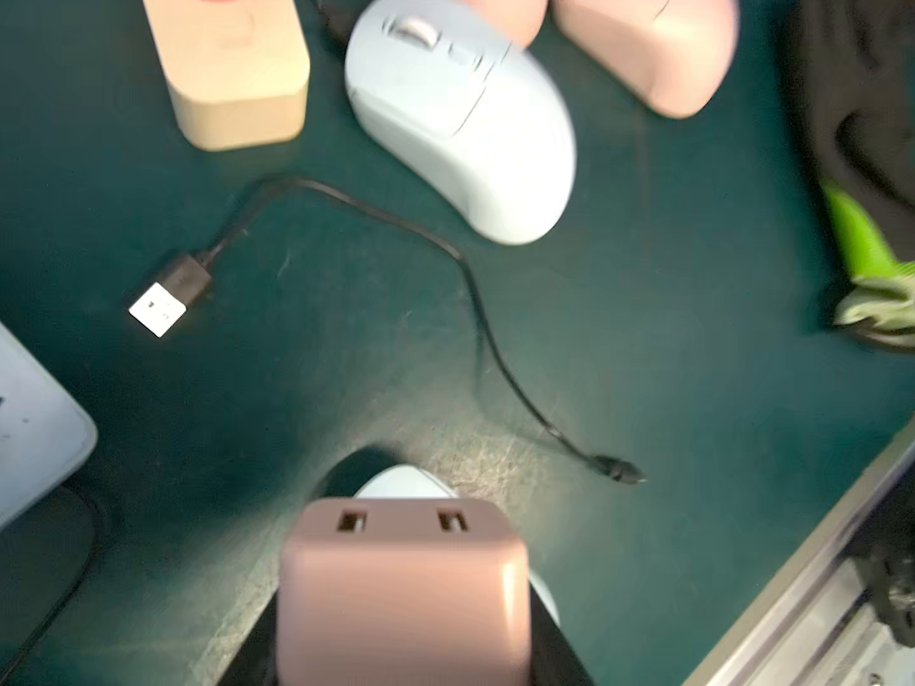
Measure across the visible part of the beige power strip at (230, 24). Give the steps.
Real size ≈ 4.5 cm
Opposite edges: (156, 45), (294, 6)
Apparent size = √((294 − 156)² + (45 − 6)²) = 143 px
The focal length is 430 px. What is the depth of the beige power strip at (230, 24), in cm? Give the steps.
Depth = focal length × real size / apparent size = 430 × 4.5 / 143 = 13.5 cm
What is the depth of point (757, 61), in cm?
24.6
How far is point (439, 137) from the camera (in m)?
0.153
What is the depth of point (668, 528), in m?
0.211
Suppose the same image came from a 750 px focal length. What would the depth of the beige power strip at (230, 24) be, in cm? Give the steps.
Depth = focal length × real size / apparent size = 750 × 4.5 / 143 = 23.6 cm
